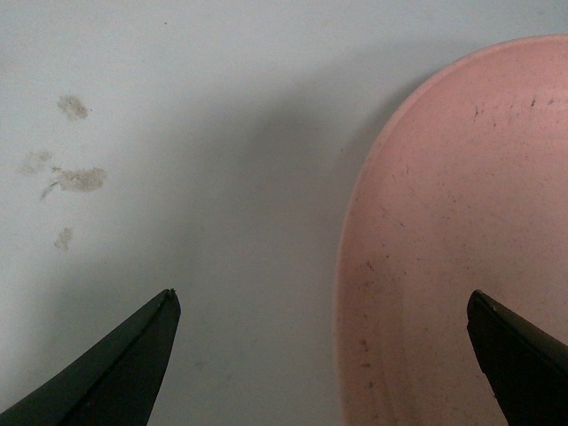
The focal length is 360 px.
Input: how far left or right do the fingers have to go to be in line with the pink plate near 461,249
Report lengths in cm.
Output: 5.8 cm to the right.
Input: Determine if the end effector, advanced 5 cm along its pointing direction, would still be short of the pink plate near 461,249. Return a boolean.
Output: False
